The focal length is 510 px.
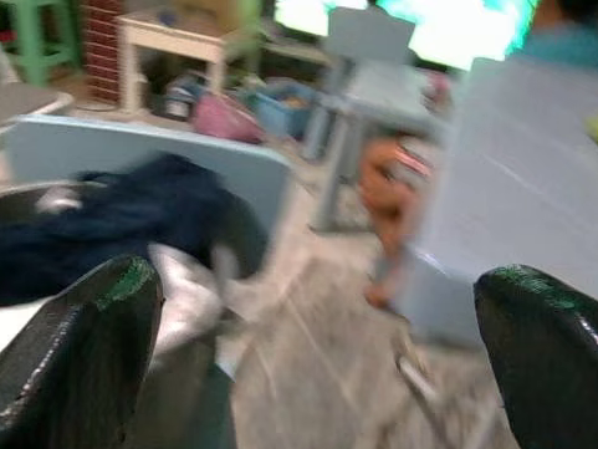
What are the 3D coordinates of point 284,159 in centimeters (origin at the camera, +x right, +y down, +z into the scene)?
(-1.9, -7.9, 62.6)

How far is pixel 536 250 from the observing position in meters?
0.308

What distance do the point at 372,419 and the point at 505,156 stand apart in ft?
2.665

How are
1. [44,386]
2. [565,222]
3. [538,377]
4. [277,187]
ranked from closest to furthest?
[44,386] < [538,377] < [565,222] < [277,187]

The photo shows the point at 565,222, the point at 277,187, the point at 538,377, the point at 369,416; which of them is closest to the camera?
the point at 538,377

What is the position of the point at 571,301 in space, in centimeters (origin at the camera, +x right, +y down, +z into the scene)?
(4.2, 1.2, 7.9)

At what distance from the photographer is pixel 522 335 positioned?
0.085 metres

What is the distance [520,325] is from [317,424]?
1054 mm

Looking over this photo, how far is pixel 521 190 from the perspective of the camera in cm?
38.5

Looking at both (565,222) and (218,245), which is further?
(218,245)

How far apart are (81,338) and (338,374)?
117.5cm

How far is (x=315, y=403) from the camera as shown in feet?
3.617

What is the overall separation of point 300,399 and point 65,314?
1106 millimetres

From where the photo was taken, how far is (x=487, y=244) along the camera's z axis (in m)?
0.305

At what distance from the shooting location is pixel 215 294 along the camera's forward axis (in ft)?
1.500

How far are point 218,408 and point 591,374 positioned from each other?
0.714m

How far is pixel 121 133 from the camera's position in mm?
614

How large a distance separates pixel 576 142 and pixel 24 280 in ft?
1.807

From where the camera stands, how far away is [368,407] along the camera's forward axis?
1116mm

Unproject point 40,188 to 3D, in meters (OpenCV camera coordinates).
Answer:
(-0.308, -0.043, 0.586)

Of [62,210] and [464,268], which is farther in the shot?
[62,210]

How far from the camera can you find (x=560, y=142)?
0.496 metres

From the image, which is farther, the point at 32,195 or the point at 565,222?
the point at 32,195
